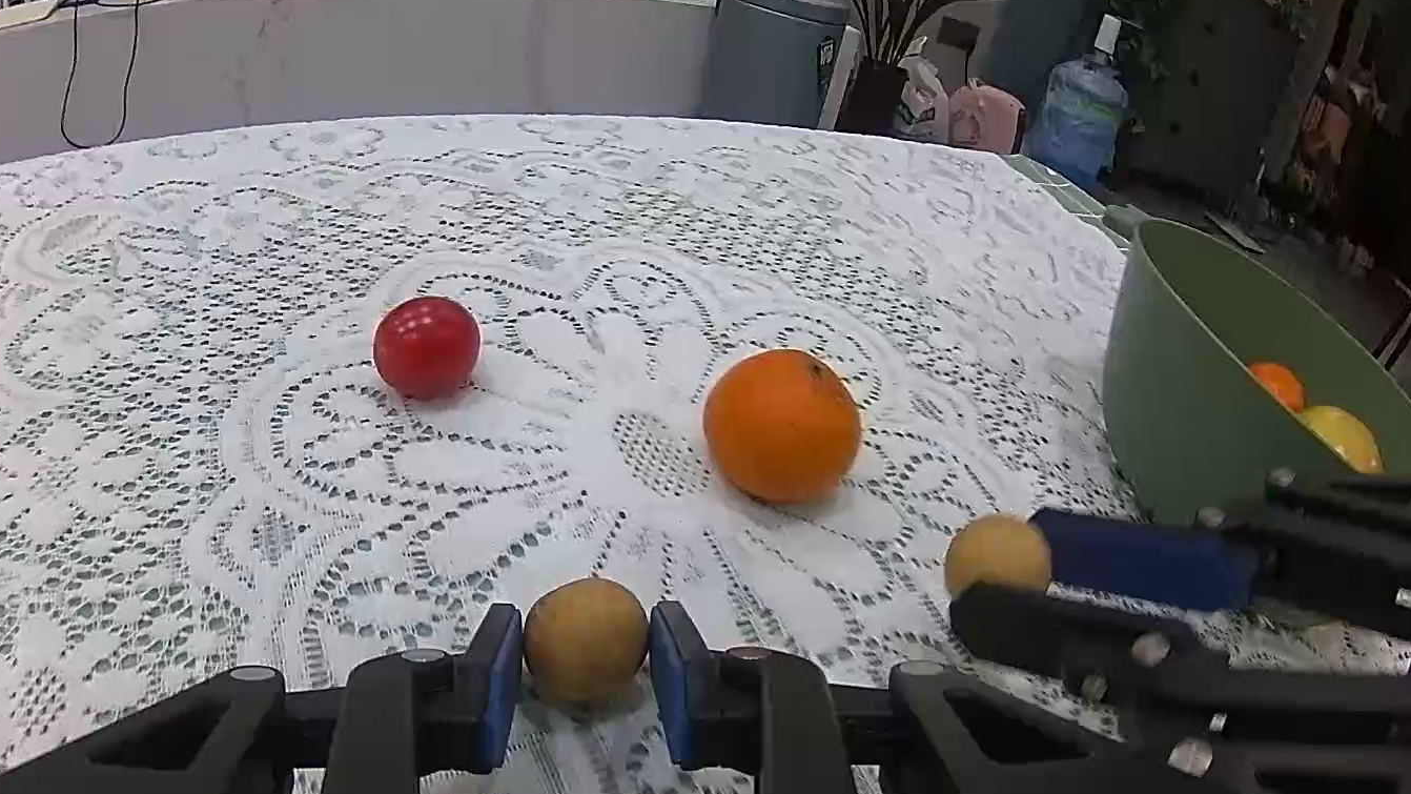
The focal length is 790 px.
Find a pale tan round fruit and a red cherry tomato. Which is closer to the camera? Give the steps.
Pale tan round fruit: pixel (587, 632), depth ≈ 14.4 cm
Red cherry tomato: pixel (429, 338), depth ≈ 22.1 cm
Depths: 14.4 < 22.1
Answer: pale tan round fruit
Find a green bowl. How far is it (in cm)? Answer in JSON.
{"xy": [1194, 428], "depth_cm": 19.9}
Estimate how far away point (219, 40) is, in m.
1.140
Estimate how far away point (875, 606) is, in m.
0.199
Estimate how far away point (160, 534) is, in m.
0.180
